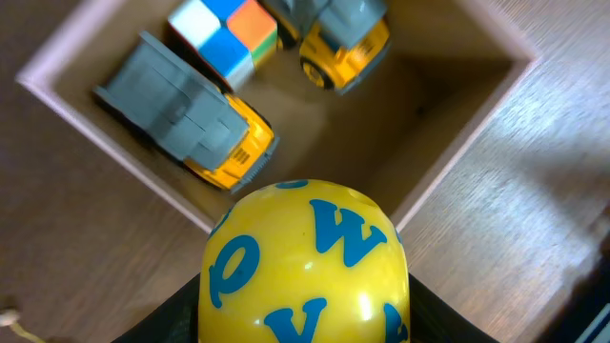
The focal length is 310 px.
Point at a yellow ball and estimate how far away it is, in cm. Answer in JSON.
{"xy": [304, 262], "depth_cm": 6.9}
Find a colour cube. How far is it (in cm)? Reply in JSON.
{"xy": [224, 34], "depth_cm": 19.7}
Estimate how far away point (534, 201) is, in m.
0.29
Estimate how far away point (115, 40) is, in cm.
17.1
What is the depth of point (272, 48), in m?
0.23
